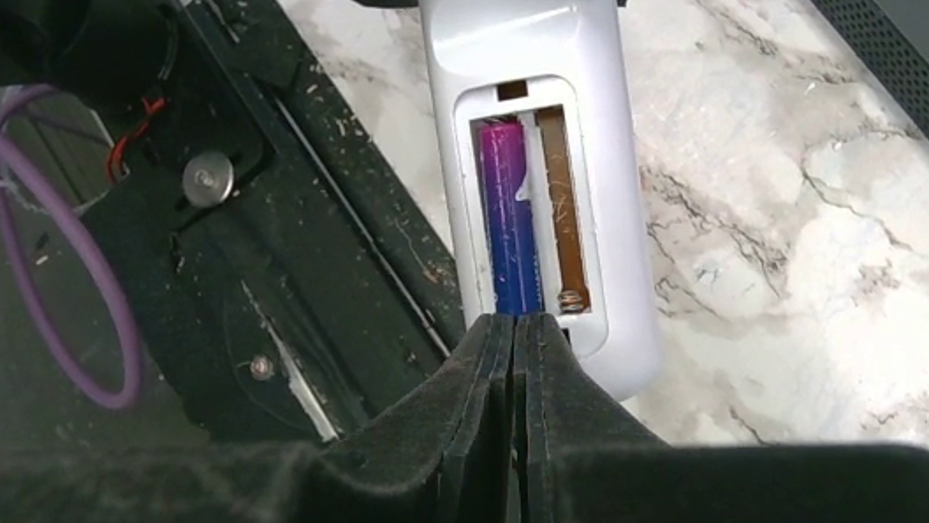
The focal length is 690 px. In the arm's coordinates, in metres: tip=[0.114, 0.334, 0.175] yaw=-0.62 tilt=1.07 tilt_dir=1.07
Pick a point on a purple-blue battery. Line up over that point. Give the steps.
Purple-blue battery: at (514, 261)
Where the gripper would land: (609, 351)
Offset right in the picture ≈ 0.000 m
Offset up in the picture ≈ 0.015 m
Picture right, in the arm's axes = (cos(yaw), sin(yaw)) = (cos(-0.62), sin(-0.62)) = (0.814, -0.581)
Picture up, in the arm's axes = (-sin(yaw), cos(yaw)) = (0.581, 0.814)
Move = offset right * picture right + offset up * picture up = 0.000 * (0.814, -0.581) + 0.015 * (0.581, 0.814) = (0.009, 0.012) m
Goal = tip + move = (0.114, 0.334) + (0.009, 0.012) = (0.123, 0.346) m
Distance to move = sqrt(0.009^2 + 0.012^2) = 0.015 m
Lined up before the move (within 0.02 m)? 0.015 < 0.02, so yes
